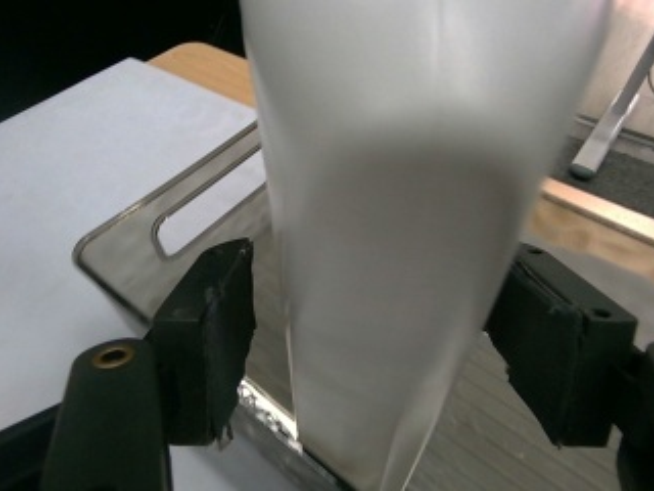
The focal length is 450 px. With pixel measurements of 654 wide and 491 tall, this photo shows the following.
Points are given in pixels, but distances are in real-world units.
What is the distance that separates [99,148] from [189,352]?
33.1cm

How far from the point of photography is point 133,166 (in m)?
0.332

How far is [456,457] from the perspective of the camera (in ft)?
0.651

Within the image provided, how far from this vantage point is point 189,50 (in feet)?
1.580

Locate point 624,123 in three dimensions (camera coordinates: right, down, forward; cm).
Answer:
(93.7, -38.3, 138.2)

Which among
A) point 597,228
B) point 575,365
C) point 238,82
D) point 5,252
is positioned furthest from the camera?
point 238,82

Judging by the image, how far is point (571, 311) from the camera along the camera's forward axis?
0.240ft

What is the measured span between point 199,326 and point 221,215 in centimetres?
22.6

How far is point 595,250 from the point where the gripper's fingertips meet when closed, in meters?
0.143

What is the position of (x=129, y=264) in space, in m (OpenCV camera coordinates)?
(-0.085, 0.008, 0.191)

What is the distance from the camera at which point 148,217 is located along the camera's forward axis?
0.203 meters

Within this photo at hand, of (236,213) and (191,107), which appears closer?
(236,213)

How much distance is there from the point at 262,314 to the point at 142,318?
9.0cm

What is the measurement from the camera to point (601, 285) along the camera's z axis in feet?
0.687

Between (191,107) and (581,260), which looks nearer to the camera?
(581,260)

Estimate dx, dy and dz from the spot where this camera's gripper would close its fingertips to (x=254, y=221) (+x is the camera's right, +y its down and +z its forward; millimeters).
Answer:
(-55, -21, 168)

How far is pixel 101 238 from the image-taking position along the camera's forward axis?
0.187 m

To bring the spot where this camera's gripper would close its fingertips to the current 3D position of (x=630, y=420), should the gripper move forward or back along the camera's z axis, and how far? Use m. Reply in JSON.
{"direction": "back", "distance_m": 0.043}

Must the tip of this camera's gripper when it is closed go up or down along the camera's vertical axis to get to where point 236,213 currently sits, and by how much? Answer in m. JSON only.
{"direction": "up", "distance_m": 0.026}

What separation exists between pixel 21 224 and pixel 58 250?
4.1cm

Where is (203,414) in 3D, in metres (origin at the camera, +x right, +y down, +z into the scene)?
(-0.020, 0.027, 0.072)

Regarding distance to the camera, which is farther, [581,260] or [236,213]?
[236,213]

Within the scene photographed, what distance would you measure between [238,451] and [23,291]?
16.4 cm

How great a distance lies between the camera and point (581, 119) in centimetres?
138.4

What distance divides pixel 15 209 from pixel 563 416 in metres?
0.347

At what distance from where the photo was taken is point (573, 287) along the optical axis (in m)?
0.080

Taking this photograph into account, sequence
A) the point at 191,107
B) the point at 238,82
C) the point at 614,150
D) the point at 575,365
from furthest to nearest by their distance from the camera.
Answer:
the point at 614,150
the point at 238,82
the point at 191,107
the point at 575,365
